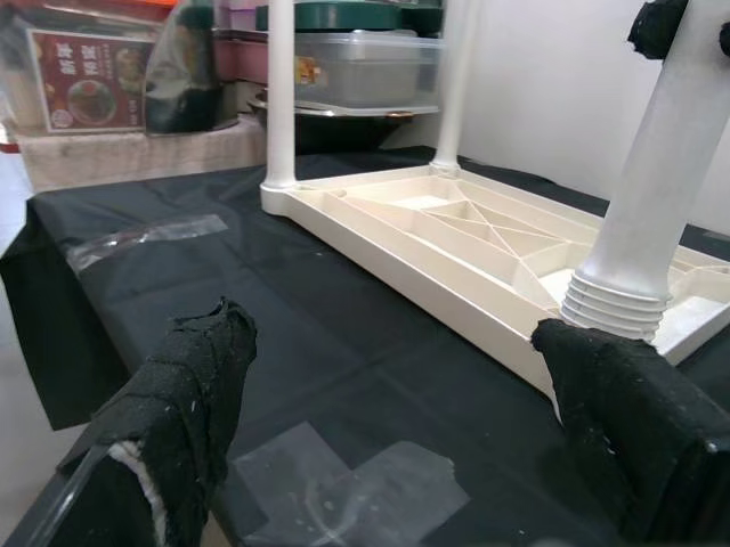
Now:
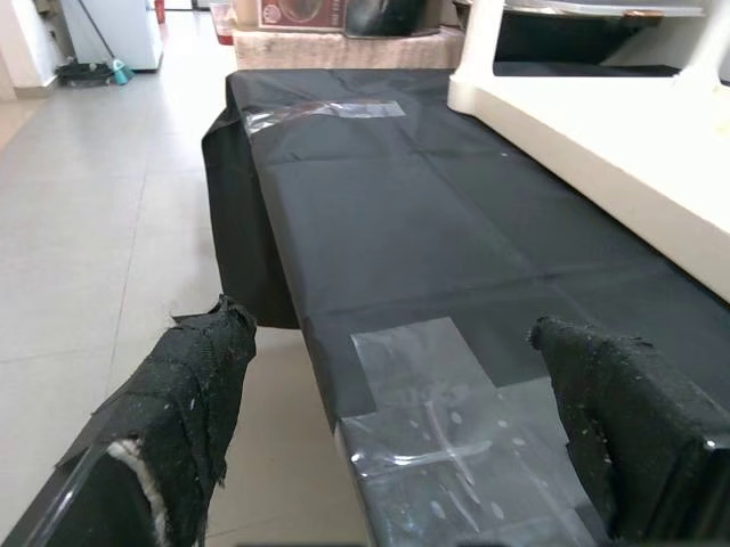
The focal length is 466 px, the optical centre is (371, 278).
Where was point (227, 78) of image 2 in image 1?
[28, 201]
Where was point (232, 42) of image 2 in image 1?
[17, 150]
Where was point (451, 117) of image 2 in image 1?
[268, 223]
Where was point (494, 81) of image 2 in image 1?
[298, 186]
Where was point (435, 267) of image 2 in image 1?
[285, 378]
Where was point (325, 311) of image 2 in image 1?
hidden
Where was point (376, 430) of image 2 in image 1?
[272, 537]
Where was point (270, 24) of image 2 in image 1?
[62, 128]
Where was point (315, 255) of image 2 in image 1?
hidden
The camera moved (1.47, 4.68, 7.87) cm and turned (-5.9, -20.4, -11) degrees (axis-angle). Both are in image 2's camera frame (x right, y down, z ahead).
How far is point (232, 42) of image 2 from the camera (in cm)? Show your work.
In image 1: (17, 150)
Lens distortion: small
Without the rotation = (17, 150) rotated by (5.9, 20.4, 11) degrees = (251, 80)
Disparity in y = 80 - 42 = 38 px
Pixels from centre = 80 - 278 = -198 px
Depth = (focal length × move down - pixels from centre × move ahead) / disparity = (466 × 4.68 - (-198) × 7.87) / 38 = (2180.88 - (-1558.26)) / 38 = 3739.14 / 38 = 98.4 cm
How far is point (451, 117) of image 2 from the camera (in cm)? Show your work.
In image 1: (268, 223)
Lens distortion: small
Without the rotation = (268, 223) rotated by (5.9, 20.4, 11) degrees = (452, 171)
Disparity in y = 171 - 117 = 54 px
Pixels from centre = 171 - 278 = -107 px
Depth = (focal length × move down - pixels from centre × move ahead) / disparity = (466 × 4.68 - (-107) × 7.87) / 54 = (2180.88 - (-842.09)) / 54 = 3022.97 / 54 = 56.0 cm
